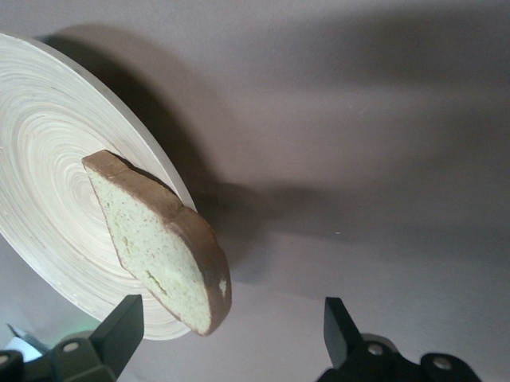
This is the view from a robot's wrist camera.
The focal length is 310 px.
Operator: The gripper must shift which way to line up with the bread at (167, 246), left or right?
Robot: left
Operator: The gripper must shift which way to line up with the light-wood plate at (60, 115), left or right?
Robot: left
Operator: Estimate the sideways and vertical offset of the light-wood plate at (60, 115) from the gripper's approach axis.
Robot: 14.5 cm left; 11.1 cm up
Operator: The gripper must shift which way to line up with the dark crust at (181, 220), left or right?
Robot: left
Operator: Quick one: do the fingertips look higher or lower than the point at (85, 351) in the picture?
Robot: higher
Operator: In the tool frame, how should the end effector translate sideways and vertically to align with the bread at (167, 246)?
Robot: 4.6 cm left; 2.2 cm up
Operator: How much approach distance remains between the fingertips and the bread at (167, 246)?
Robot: 3.5 cm
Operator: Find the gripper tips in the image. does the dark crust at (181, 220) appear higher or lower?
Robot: higher
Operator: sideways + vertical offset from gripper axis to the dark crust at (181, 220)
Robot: 3.5 cm left; 3.9 cm up
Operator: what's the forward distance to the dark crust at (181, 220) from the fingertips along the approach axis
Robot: 2.8 cm
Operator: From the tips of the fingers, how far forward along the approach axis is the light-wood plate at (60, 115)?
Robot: 9.5 cm
